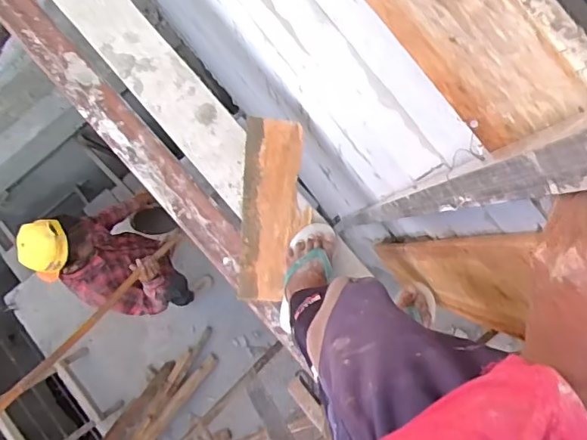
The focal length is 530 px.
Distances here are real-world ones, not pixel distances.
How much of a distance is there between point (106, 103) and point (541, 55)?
1.204 metres

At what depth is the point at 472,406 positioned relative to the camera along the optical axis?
0.315 metres

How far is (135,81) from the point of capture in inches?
52.65

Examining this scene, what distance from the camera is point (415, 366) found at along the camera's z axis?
50.6cm

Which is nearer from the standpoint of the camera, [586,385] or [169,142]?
[586,385]

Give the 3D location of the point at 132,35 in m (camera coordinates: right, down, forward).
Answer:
(-0.409, -0.469, 1.346)

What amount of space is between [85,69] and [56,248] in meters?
0.661

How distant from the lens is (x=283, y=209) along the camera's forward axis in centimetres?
127.2

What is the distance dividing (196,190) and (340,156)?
36.9 cm

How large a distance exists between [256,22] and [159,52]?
1.241 ft

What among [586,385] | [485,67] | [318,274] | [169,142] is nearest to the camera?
[586,385]

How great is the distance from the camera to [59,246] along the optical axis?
1740 millimetres

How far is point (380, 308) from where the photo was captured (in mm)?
674

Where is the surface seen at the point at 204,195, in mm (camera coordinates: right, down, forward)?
(-223, -62, 1329)

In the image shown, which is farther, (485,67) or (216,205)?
(216,205)

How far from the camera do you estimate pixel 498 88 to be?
0.405 meters

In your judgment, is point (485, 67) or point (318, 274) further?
point (318, 274)

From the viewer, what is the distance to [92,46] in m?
1.359

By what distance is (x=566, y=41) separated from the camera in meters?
0.311

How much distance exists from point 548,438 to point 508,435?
2.0 centimetres

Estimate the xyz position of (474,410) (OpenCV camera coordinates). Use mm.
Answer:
(107, 112, 311)

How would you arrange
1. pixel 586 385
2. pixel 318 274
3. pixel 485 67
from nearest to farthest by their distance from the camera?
pixel 586 385, pixel 485 67, pixel 318 274

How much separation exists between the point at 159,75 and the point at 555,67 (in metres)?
1.150
